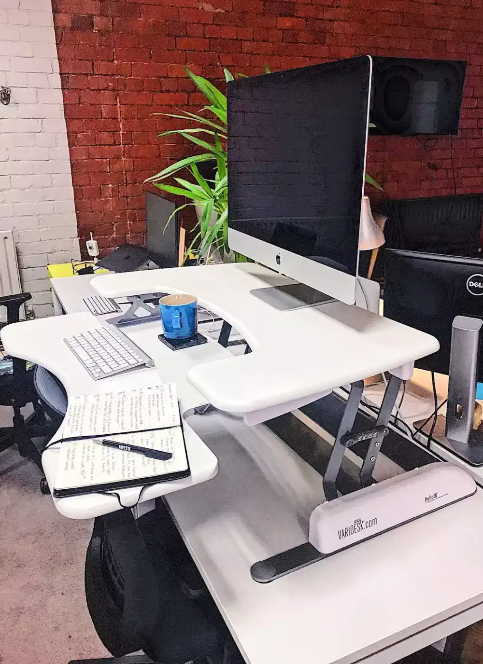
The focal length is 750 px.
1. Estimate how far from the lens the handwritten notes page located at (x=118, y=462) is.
1.22 m
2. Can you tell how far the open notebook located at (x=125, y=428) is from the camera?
1.31 m
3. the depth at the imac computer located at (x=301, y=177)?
1.51 m
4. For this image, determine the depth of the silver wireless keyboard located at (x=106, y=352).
1.62 m
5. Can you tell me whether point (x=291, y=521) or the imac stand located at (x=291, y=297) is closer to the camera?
Point (x=291, y=521)
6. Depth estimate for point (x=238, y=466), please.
1.54 m
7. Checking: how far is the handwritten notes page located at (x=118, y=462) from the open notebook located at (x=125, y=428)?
0.10 m
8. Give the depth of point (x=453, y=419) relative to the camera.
1.51 m
